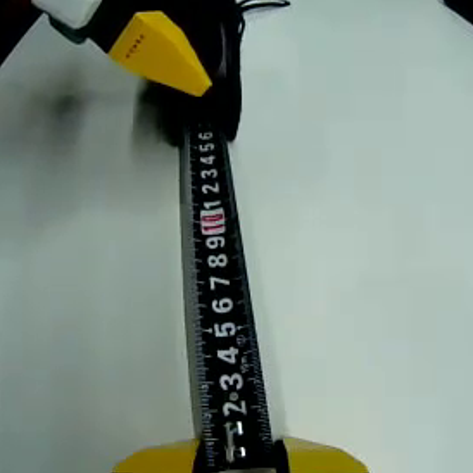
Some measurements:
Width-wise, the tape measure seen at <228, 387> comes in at 1.0 in.
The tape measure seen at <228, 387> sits 4.8 in from the camera.
